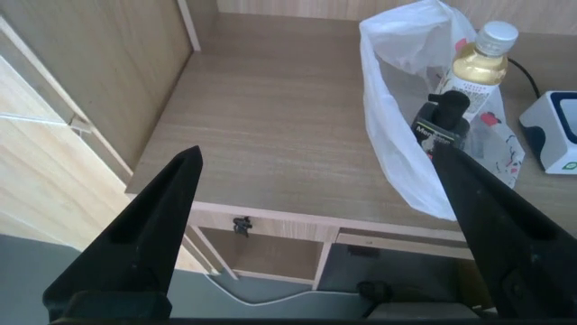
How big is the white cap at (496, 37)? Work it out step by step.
Actual span ≈ 4.5 cm
Edges: (487, 54), (505, 22)
Apparent span = sqrt((505 - 487)^2 + (54 - 22)^2) = 37 px
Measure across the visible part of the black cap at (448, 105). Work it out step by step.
Actual span ≈ 4.5 cm
Edges: (447, 91), (452, 128)
Apparent span = sqrt((452 - 447)^2 + (128 - 91)^2) = 37 px
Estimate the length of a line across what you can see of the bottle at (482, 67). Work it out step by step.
Actual span ≈ 6.2 cm
Edges: (460, 50), (500, 81)
Apparent span = sqrt((500 - 460)^2 + (81 - 50)^2) = 51 px
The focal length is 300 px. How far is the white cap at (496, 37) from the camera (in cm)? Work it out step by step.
Distance from the camera = focal length * actual span / apparent span = 300 * 4.5 / 37 = 36.5 cm
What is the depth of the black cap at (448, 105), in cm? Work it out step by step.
Distance from the camera = focal length * actual span / apparent span = 300 * 4.5 / 37 = 36.5 cm
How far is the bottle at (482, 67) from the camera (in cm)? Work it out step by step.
Distance from the camera = focal length * actual span / apparent span = 300 * 6.2 / 51 = 36.5 cm
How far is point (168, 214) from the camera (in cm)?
9.6
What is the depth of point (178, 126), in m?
0.493
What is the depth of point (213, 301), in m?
1.013
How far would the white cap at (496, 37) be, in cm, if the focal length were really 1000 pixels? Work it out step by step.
Distance from the camera = focal length * actual span / apparent span = 1000 * 4.5 / 37 = 121.6 cm
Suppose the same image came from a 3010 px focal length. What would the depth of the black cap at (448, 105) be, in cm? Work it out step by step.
Distance from the camera = focal length * actual span / apparent span = 3010 * 4.5 / 37 = 366.1 cm
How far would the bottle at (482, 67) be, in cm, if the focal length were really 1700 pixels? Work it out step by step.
Distance from the camera = focal length * actual span / apparent span = 1700 * 6.2 / 51 = 206.7 cm
